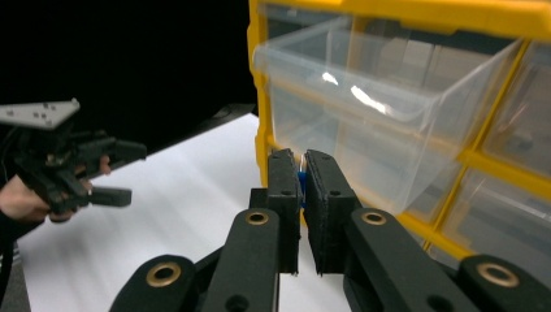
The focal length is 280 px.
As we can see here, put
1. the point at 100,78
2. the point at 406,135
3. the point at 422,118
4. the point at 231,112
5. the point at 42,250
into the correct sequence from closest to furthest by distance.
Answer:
the point at 422,118 → the point at 406,135 → the point at 42,250 → the point at 100,78 → the point at 231,112

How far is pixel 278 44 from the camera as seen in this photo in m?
0.199

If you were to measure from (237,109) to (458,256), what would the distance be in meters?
1.708

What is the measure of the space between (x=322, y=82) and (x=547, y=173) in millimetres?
166

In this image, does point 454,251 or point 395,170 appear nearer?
point 395,170

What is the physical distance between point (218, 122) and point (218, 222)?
4.850 ft

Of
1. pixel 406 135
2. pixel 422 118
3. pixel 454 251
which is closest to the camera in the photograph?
pixel 422 118

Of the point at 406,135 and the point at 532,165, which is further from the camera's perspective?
the point at 532,165

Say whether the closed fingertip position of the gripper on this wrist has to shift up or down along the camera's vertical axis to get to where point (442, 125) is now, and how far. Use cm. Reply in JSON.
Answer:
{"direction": "up", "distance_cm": 2.2}

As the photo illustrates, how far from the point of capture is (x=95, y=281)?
14.20 inches

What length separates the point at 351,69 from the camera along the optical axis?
0.224 metres

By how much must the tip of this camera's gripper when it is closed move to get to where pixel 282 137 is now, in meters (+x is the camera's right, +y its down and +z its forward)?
(-0.003, -0.022, 0.120)

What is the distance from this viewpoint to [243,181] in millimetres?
514

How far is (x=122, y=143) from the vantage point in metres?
0.388

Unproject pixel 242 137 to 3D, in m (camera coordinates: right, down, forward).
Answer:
(-0.073, -0.042, 0.634)

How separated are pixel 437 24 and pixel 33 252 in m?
0.548

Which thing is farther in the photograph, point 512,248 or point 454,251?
point 454,251

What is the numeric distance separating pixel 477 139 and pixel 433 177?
0.058 meters

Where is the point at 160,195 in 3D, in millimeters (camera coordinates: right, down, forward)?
(-198, 69, 487)

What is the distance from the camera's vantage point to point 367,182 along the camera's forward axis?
180mm

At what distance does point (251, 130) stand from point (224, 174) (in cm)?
16.4

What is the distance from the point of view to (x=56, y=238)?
41.6cm

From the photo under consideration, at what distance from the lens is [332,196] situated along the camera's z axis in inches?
3.00

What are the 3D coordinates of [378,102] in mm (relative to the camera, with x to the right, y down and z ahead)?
(48, -25, 130)

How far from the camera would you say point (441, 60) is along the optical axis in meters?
0.175

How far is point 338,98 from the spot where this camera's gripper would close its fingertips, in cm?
5.5

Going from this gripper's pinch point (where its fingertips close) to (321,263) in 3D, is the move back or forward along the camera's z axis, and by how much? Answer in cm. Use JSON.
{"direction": "back", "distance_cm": 3.1}
